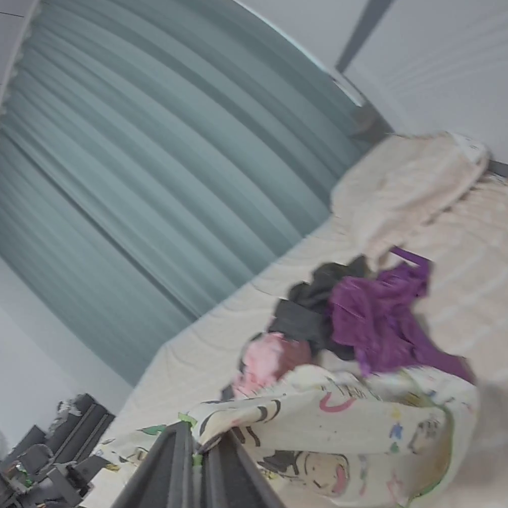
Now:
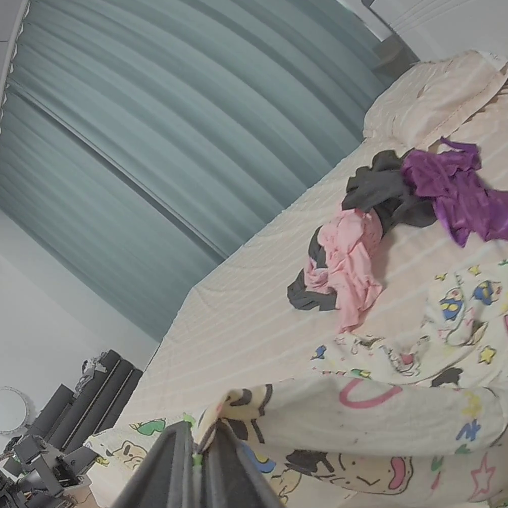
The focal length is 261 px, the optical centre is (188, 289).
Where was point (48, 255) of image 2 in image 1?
[31, 294]
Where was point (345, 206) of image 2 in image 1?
[273, 328]
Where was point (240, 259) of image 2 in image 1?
[203, 329]
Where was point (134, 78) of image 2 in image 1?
[113, 136]
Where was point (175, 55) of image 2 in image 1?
[153, 117]
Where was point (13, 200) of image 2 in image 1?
[0, 237]
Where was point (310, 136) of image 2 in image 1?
[281, 204]
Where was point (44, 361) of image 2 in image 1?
[20, 399]
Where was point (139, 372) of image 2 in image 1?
[111, 417]
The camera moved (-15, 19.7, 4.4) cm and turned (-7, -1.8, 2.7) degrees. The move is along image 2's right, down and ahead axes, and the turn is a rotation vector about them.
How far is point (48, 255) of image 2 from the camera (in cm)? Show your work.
Match in image 1: (31, 294)
Lens distortion: too large to triangulate
Depth by eye ≈ 292.2 cm
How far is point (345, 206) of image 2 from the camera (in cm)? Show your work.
Match in image 1: (273, 328)
Lens distortion: too large to triangulate
Depth by eye ≈ 50.6 cm
